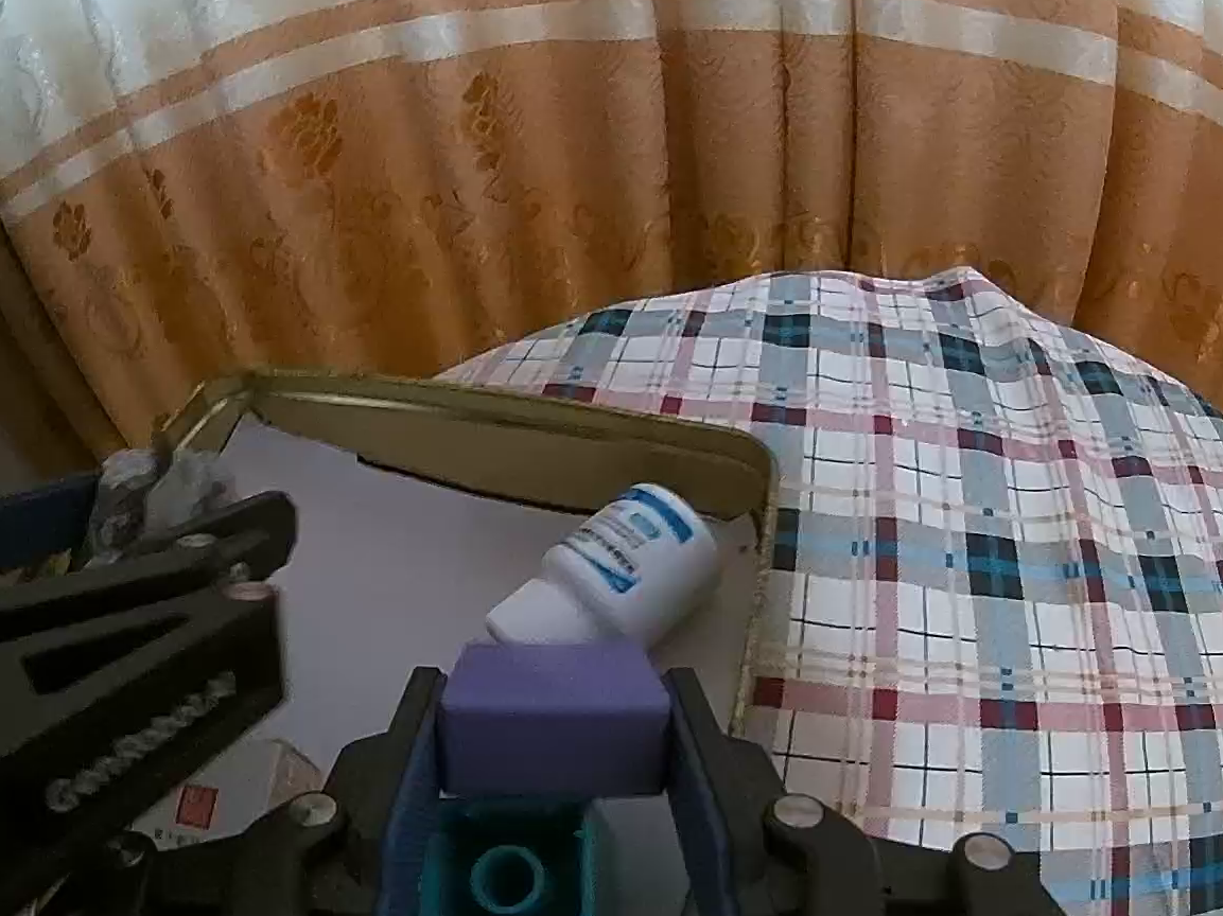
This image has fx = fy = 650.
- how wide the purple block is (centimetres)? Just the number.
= 3.8
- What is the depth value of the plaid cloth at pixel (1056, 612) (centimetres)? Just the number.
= 16.3
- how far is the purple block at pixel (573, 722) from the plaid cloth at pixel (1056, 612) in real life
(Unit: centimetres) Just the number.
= 17.3
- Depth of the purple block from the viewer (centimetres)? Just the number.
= 10.2
